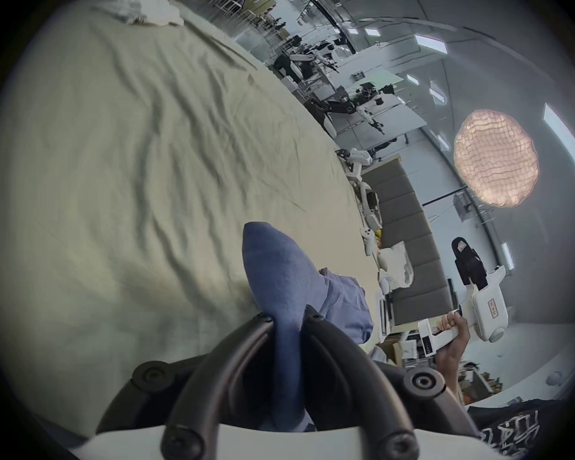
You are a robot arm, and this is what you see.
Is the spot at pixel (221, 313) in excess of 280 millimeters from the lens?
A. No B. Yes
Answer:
A
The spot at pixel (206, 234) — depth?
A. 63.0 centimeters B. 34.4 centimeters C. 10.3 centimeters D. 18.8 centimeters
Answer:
D
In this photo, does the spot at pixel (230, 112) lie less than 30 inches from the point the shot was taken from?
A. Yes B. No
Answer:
A
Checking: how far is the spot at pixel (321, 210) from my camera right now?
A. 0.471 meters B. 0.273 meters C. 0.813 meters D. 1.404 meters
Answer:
A
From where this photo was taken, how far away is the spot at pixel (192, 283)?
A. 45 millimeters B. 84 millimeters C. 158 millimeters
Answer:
C
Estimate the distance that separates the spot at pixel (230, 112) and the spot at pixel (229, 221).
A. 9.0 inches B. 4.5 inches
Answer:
A
